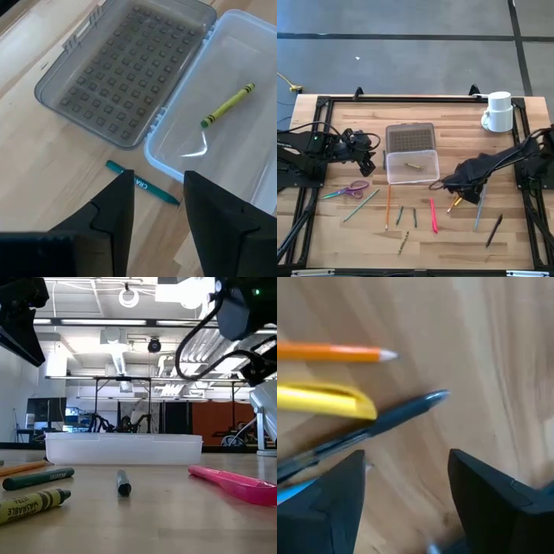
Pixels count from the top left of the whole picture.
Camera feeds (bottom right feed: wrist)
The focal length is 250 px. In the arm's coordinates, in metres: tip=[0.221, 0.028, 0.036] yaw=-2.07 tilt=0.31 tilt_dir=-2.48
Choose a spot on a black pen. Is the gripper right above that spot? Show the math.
Black pen: pixel (341, 443)
Spot straight below the gripper: (380, 414)
Offset right in the image ≈ -0.024 m
Offset up in the image ≈ -0.017 m
Image right, in the arm's axes = (cos(yaw), sin(yaw)) = (cos(-2.07), sin(-2.07)) = (-0.479, -0.878)
Image up, in the arm's axes = (-sin(yaw), cos(yaw)) = (0.878, -0.479)
Move = offset right · image right + offset up · image up = -0.024 · (-0.479, -0.878) + (-0.017) · (0.878, -0.479) = (-0.003, 0.029) m
New position = tip + move = (0.221, 0.028) + (-0.003, 0.029) = (0.218, 0.057) m
Length of the move = √((-0.003)² + 0.029²) = 0.029 m
Lined up (within 0.02 m)? 0.029 ≥ 0.02, so no
